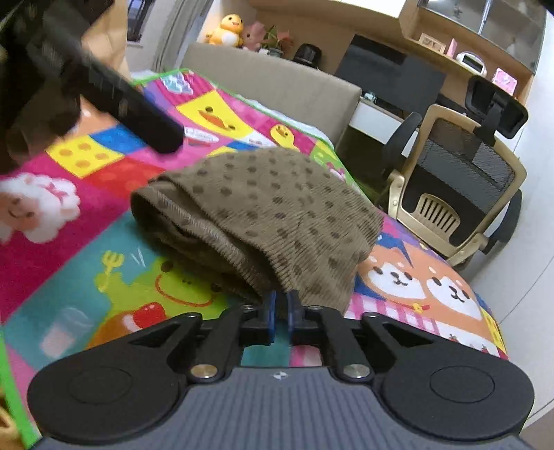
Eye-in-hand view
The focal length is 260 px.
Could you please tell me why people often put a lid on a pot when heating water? A lid keeps heat in, so the water boils faster.
Estimate how far from the lens the dark blurred bar at 118,93 is. [centimetres] 9.3 cm from the camera.
Tell me how far into the scene pixel 316,288 sits, measured from the camera. [centimetres] I'd estimate 19.2 cm.
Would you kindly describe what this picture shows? A greyish-brown piece of cloth lies crumpled on a bed with a colourful cartoon-patterned sheet, with a black gripper in front and a chair and desk behind.
Where along the depth axis is pixel 312,249, counting from the camera? [centimetres] 20.9 cm or so.
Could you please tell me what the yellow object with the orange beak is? A toy duck
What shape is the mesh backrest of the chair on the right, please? A rounded rectangle
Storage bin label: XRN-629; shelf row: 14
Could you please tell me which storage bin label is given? The storage bin label is XRN-629.
